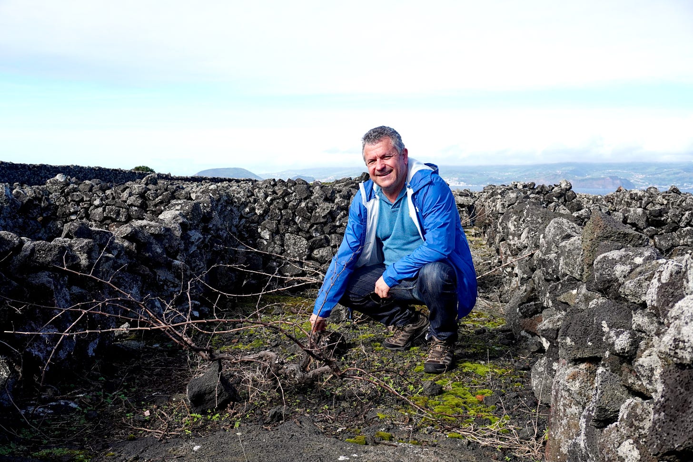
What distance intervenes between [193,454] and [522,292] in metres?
4.25

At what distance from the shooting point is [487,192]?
17781 mm

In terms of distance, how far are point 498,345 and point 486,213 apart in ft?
29.2

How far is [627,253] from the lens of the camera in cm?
346

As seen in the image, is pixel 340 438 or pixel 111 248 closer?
pixel 340 438

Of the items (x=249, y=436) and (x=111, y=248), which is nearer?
(x=249, y=436)

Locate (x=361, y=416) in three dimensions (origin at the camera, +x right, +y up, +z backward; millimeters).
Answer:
(129, -1601, -4605)

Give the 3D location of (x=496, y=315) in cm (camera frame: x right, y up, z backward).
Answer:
(213, -120, -759)

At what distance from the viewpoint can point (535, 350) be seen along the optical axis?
18.5 ft

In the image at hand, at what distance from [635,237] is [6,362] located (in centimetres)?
513

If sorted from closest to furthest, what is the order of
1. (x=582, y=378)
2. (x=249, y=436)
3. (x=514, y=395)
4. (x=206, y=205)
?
(x=582, y=378) → (x=249, y=436) → (x=514, y=395) → (x=206, y=205)

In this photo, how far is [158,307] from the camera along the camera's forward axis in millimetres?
6961

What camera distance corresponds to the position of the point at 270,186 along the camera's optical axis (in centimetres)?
1022

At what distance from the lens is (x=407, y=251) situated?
19.2ft

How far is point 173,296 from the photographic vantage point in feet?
24.3

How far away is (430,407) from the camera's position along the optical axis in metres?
4.68

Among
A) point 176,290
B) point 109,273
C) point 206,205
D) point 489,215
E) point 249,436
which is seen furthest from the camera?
point 489,215

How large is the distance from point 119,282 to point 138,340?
73 cm

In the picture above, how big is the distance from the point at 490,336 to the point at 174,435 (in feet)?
12.9

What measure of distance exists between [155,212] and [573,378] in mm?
7322

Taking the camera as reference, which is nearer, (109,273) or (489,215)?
(109,273)

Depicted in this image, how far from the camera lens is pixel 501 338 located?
21.2 ft

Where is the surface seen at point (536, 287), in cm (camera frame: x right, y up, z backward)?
(212, -63, -596)
